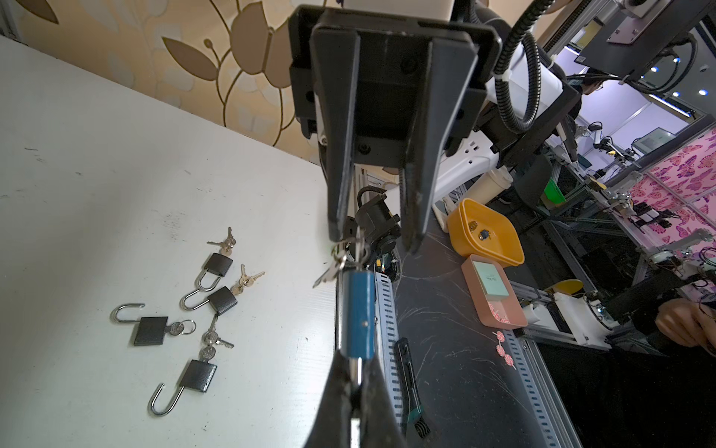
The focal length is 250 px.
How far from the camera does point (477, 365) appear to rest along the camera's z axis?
20.99 inches

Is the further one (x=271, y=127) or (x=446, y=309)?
(x=271, y=127)

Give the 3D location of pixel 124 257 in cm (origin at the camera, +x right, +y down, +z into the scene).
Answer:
(-32.9, 4.4, 35.2)

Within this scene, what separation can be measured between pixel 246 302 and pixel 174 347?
0.329 feet

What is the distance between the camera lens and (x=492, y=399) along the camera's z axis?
1.648 feet

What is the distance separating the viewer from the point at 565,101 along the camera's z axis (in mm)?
334

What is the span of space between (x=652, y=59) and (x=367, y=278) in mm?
657

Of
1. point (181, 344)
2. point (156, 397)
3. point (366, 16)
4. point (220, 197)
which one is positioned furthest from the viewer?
point (220, 197)

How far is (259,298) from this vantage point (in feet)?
1.334

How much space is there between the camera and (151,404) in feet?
0.921

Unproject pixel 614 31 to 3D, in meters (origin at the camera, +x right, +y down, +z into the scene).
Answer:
(0.564, -0.395, 0.546)

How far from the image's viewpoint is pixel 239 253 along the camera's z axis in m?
0.433

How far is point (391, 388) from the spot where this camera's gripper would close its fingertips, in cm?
38.7

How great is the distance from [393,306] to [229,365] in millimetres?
307

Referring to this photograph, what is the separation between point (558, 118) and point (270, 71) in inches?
22.59

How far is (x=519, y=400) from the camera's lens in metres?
0.533

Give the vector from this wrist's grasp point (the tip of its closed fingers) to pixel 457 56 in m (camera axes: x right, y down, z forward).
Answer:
(0.041, -0.114, 0.006)

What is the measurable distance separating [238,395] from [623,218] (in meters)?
3.511

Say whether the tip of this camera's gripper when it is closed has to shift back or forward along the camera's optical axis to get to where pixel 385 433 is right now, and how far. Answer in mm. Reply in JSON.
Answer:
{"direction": "back", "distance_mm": 35}

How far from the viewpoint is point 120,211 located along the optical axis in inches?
15.09

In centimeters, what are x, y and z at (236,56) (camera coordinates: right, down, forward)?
(-27.3, -35.1, 56.0)

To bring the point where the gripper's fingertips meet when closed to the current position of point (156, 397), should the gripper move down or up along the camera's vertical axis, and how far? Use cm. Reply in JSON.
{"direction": "down", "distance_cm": 13.5}

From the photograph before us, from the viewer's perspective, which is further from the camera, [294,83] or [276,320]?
[276,320]

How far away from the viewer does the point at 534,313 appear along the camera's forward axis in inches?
28.72

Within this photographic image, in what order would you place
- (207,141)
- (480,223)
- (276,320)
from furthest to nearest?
1. (480,223)
2. (207,141)
3. (276,320)

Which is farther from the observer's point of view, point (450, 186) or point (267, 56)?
point (267, 56)

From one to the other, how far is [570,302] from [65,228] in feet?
3.914
